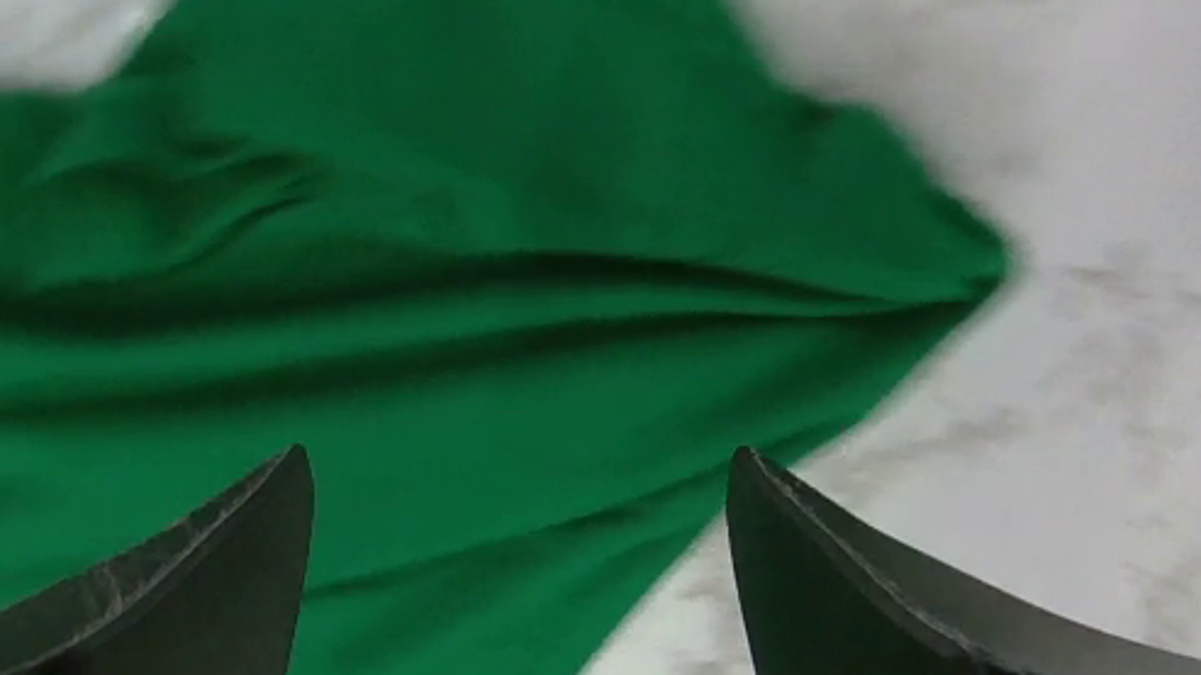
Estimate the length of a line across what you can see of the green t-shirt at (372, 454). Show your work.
Physical span ≈ 24.1 cm
Opposite edges: (33, 92), (575, 672)
Apparent span = √((575 - 33)² + (672 - 92)²) = 794 px
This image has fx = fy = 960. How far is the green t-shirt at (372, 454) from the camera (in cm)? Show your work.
Distance = focal length · physical span / apparent span = 960 · 24.1 / 794 = 29.1 cm
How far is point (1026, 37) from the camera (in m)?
0.274
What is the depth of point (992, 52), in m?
0.274
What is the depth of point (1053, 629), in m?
0.081
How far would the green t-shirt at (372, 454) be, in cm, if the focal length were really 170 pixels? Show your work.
Distance = focal length · physical span / apparent span = 170 · 24.1 / 794 = 5.2 cm
